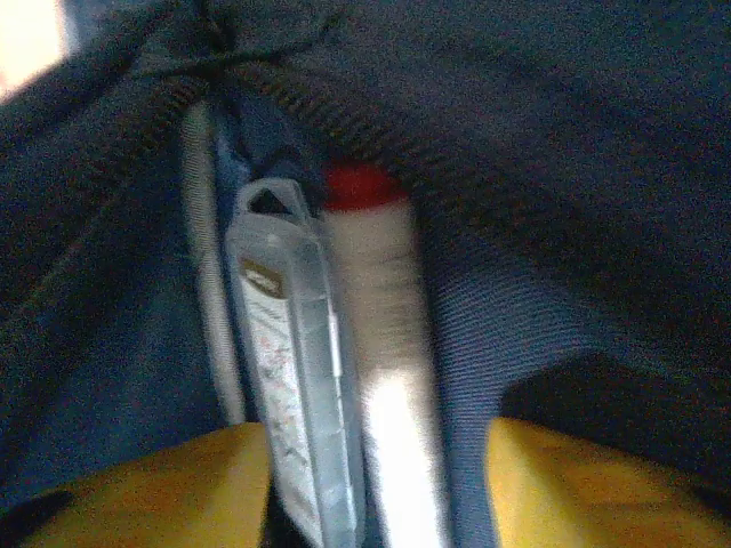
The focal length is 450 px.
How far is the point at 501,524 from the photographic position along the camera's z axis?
8.3cm

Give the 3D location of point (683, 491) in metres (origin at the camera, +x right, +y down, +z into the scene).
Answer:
(0.044, 0.029, 0.062)

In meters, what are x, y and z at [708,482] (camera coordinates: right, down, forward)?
(0.050, 0.030, 0.065)

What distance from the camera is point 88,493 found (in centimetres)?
6.4

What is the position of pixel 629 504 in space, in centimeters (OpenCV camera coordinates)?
(3.6, 3.0, 6.0)

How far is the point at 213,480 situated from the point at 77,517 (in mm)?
17

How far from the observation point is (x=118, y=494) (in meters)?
0.065

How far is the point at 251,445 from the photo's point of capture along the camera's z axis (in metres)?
0.081

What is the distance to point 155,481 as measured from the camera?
70 millimetres

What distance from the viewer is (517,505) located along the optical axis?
74 mm

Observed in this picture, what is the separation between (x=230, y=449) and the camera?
7.7 cm

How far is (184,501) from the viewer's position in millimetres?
62

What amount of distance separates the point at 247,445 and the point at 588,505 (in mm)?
54

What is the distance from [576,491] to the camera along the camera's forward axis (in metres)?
0.064
